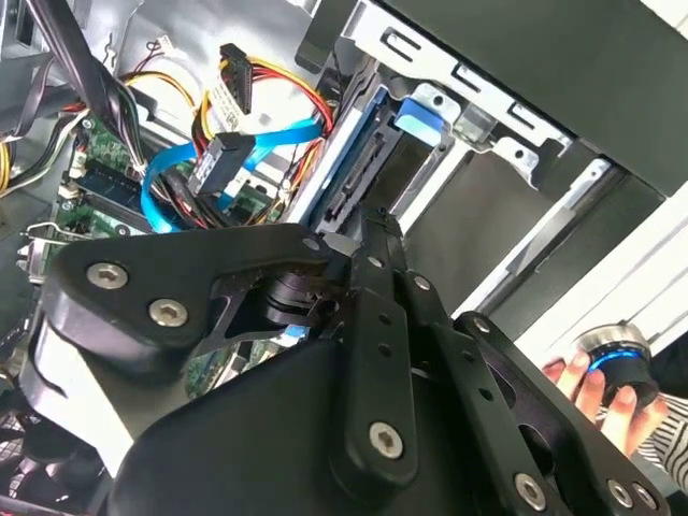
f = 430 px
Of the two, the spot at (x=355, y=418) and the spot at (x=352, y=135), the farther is the spot at (x=352, y=135).
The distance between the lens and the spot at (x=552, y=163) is 0.145 m.
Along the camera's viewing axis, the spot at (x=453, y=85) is 0.131 m out.
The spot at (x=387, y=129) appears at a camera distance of 0.155 m.
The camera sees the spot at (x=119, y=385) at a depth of 0.065 m.
